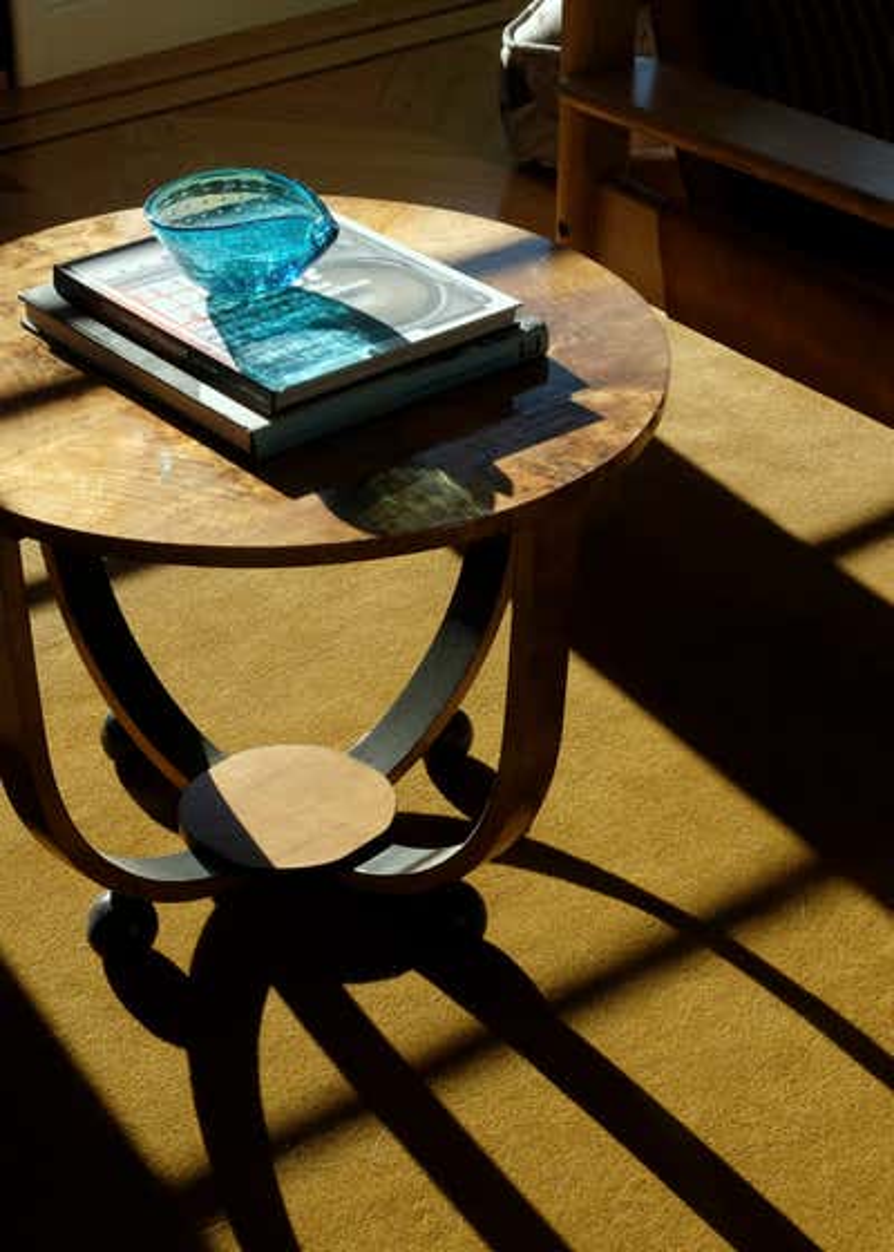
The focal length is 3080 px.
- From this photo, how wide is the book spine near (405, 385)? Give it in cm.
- Approximately 3 cm.
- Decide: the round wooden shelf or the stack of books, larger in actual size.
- The stack of books.
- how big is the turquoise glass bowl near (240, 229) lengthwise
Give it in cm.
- Approximately 13 cm.
